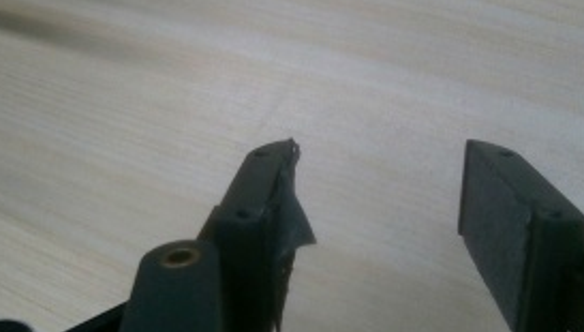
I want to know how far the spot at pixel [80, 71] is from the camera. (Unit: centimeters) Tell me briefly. That's 20.6 centimeters.
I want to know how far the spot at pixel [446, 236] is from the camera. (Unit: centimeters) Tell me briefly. That's 16.2 centimeters.
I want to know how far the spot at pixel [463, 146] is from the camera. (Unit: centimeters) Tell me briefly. That's 16.5 centimeters.
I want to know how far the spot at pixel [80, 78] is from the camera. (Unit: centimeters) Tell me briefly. That's 20.5 centimeters.
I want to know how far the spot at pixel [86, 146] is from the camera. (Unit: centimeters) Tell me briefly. That's 19.9 centimeters.
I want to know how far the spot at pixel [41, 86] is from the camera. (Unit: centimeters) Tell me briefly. That's 20.9 centimeters.
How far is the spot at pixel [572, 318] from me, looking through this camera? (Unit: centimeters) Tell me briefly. About 6.8 centimeters from the camera.
